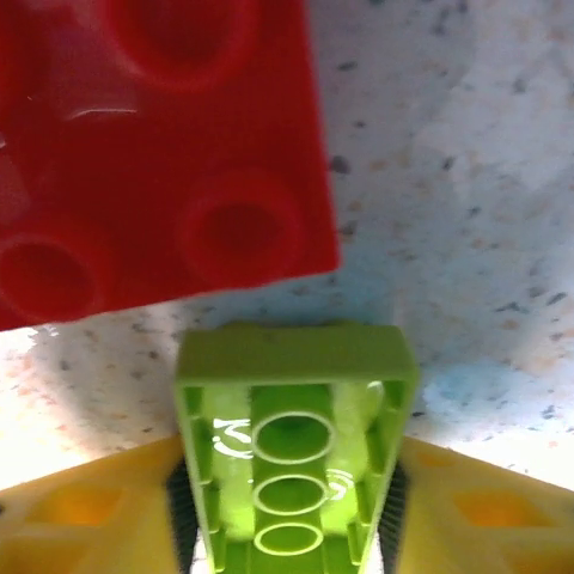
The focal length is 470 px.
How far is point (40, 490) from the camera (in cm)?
6.5
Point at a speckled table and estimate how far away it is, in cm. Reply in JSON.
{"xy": [520, 239], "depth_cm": 6.4}
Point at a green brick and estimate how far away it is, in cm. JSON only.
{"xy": [293, 396], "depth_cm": 6.5}
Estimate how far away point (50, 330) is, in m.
0.071
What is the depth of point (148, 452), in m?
0.079
